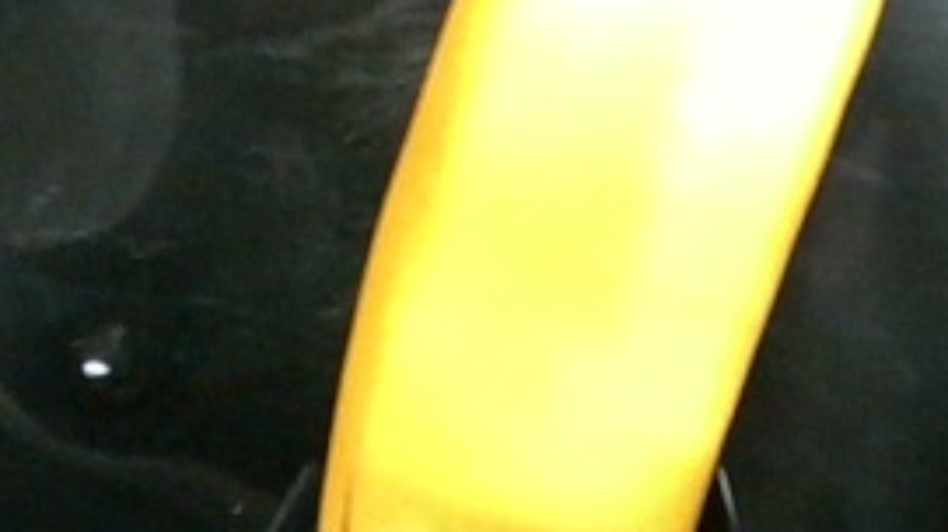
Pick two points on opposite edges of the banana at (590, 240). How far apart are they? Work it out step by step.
Real size ≈ 3.3 cm
Edge pixels: (392, 184), (775, 293)
Size in the image = √((775 − 392)² + (293 − 184)²) = 398 px
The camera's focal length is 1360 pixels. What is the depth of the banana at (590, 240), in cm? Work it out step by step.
Distance from the camera = focal length × real size ÷ size in the image = 1360 × 3.3 ÷ 398 = 11.3 cm
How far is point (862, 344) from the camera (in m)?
0.180
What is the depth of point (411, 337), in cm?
11.2
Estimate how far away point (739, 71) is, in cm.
10.7
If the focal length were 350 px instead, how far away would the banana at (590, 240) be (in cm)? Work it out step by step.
Distance from the camera = focal length × real size ÷ size in the image = 350 × 3.3 ÷ 398 = 2.9 cm
